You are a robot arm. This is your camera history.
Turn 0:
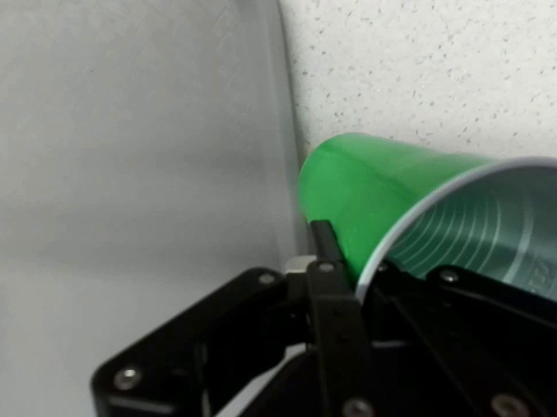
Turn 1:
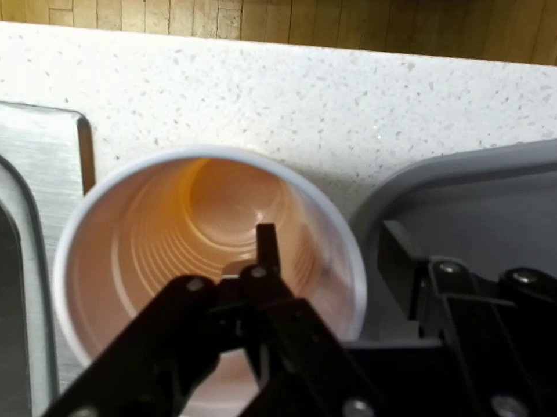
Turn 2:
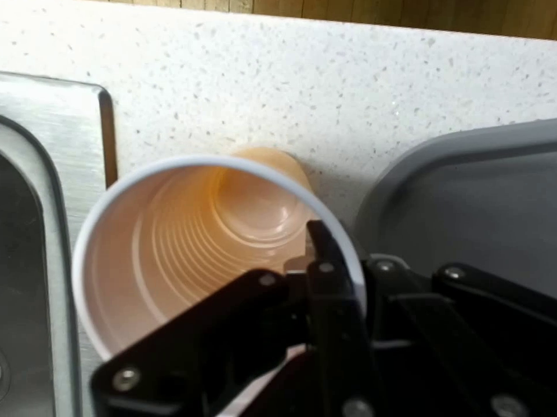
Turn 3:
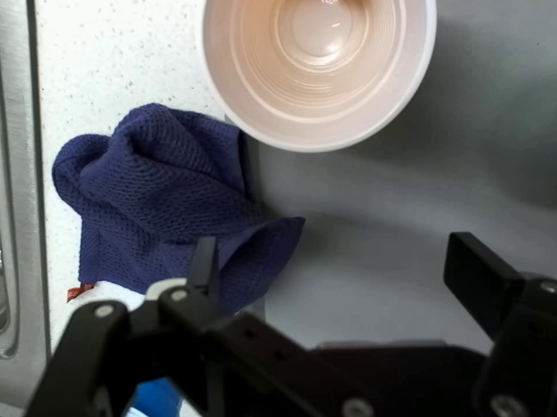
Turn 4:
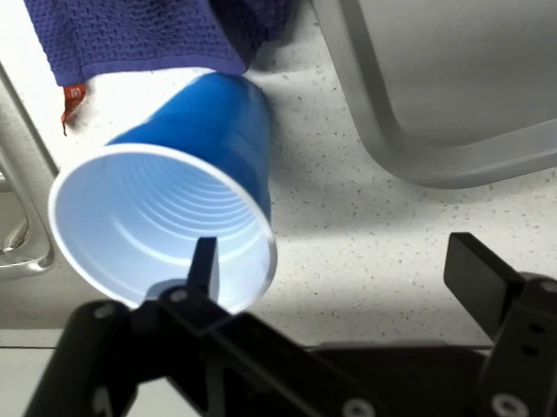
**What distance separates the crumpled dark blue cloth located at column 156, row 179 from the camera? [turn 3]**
248 mm, roughly.

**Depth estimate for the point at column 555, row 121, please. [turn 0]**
It's roughly 297 mm from the lens.

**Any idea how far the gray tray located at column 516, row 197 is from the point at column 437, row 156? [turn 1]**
I get 56 mm.

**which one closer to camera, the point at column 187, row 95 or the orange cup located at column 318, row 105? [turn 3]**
The orange cup located at column 318, row 105 is in front.

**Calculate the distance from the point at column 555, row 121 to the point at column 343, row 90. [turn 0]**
Close to 149 mm.

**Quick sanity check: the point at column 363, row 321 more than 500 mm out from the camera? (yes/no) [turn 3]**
No.

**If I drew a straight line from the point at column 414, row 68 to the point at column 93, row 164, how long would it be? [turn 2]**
It comes to 185 mm.

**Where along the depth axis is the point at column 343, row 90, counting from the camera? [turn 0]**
It's about 269 mm away.

